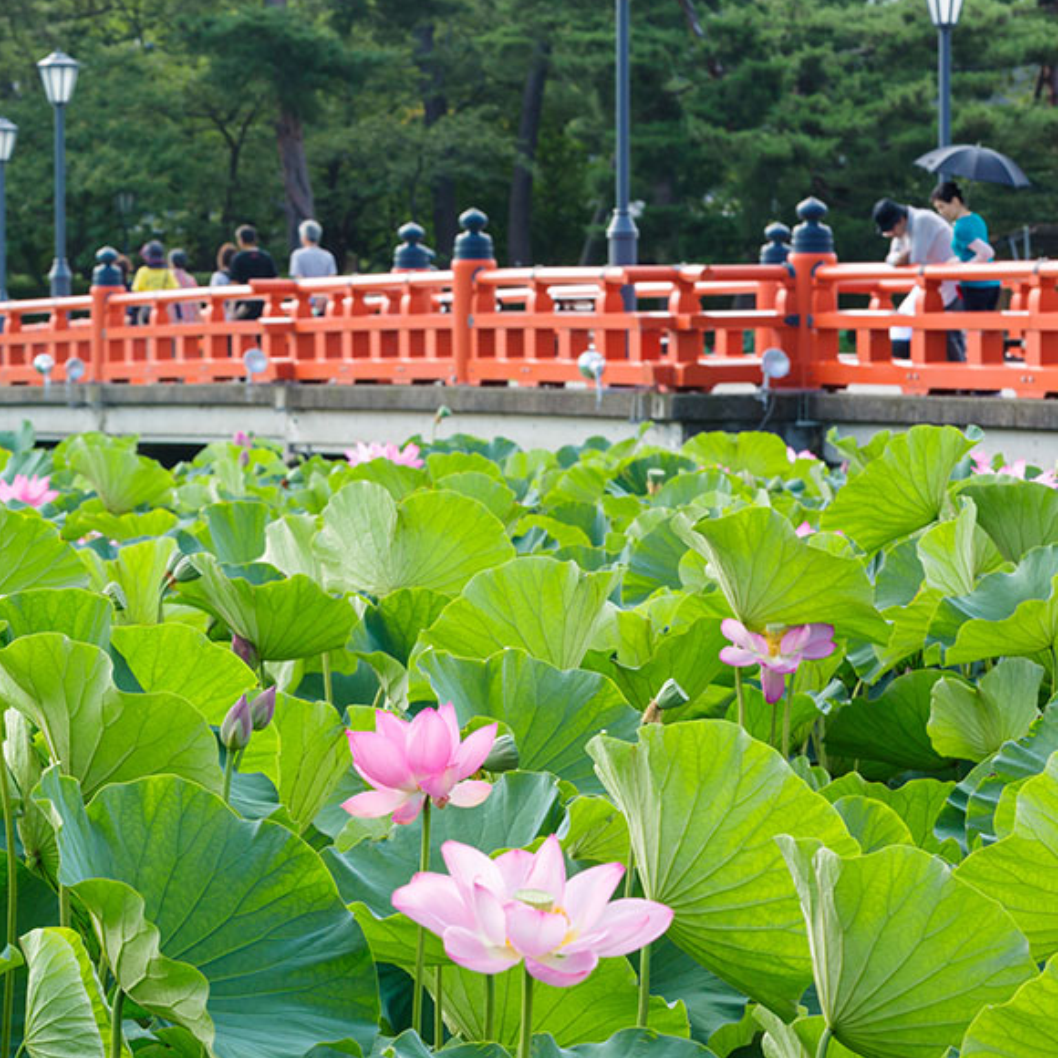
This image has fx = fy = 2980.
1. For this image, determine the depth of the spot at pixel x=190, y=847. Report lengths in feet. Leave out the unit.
9.6
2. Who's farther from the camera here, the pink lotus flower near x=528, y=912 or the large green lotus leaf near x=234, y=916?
large green lotus leaf
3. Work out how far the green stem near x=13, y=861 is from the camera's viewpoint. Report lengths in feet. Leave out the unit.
10.1
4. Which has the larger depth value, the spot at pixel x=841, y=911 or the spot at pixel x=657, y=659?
spot at pixel x=657, y=659
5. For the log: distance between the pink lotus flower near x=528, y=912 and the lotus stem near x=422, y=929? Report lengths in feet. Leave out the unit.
1.6
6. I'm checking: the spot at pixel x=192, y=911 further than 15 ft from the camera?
no
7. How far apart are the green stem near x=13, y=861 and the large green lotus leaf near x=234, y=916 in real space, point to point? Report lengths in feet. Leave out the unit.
0.9
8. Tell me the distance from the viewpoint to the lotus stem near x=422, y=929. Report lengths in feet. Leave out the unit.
9.7
